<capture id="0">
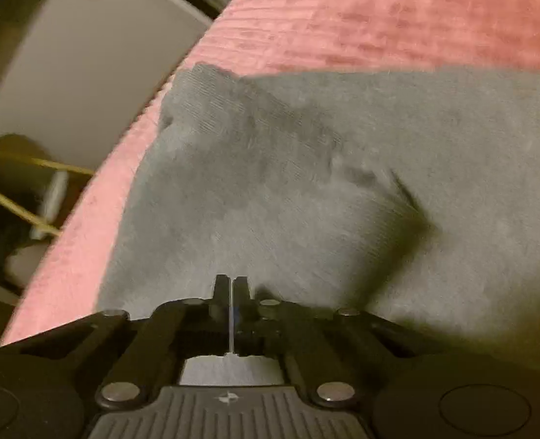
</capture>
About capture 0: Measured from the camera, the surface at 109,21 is 133.4 cm away.
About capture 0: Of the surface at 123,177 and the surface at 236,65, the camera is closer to the surface at 236,65.
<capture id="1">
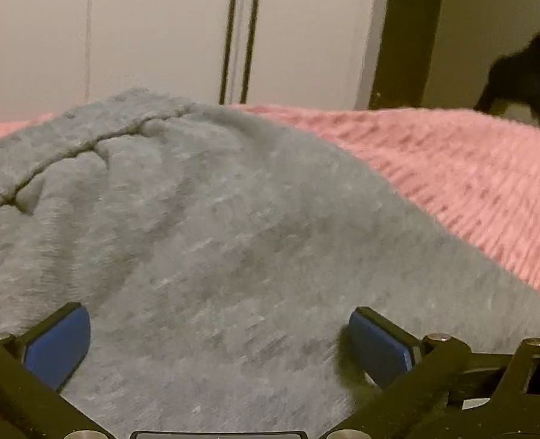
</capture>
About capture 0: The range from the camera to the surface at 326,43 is 21.7 cm.
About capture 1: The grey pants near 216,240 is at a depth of 17.4 cm.
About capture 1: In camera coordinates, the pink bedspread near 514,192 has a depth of 34.3 cm.
